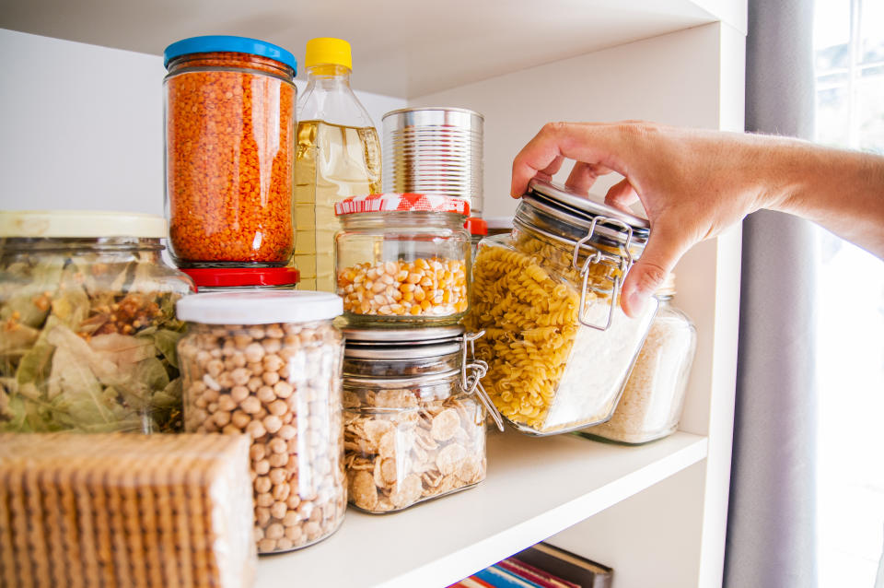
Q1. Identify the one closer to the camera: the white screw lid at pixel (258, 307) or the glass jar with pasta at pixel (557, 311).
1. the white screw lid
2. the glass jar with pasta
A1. 1

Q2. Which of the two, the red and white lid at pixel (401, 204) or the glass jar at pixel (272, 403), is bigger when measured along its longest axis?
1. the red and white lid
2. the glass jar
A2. 2

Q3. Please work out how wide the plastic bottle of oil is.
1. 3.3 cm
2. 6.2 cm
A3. 2

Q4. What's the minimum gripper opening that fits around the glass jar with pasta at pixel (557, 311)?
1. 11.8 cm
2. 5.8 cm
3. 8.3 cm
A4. 1

